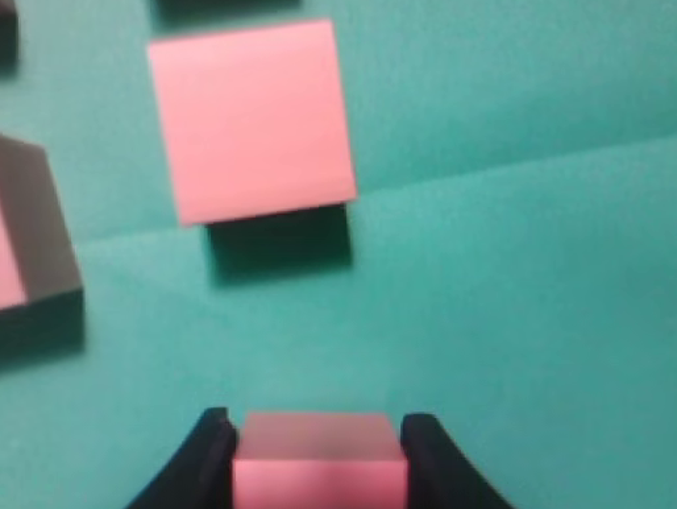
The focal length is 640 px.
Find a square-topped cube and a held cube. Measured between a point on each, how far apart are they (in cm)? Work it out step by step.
Square-topped cube: pixel (250, 119), depth ≈ 10.5 cm
Held cube: pixel (316, 496), depth ≈ 10.7 cm
Gap in the image plane ≈ 6.3 cm
Depth gap = 10.7 − 10.5 = 0.2 cm
Distance = √(gap in the image plane² + depth gap²) = √(6.3² + 0.2²) = 6.3 cm
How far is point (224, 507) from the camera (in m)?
0.10
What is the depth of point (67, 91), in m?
0.13
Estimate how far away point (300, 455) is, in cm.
10.9
